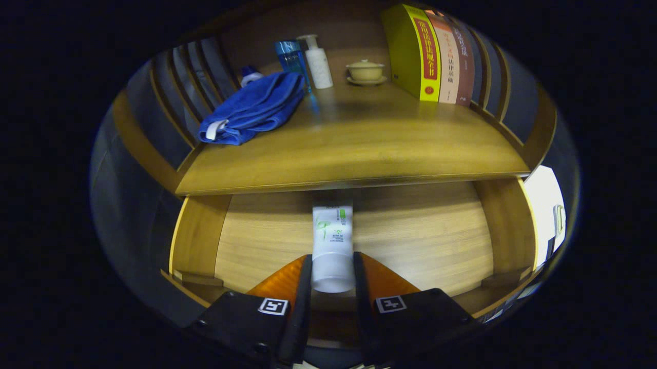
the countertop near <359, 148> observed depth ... 17.2 centimetres
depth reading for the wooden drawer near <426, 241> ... 21.5 centimetres
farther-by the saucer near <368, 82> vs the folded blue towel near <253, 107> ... 8.7 centimetres
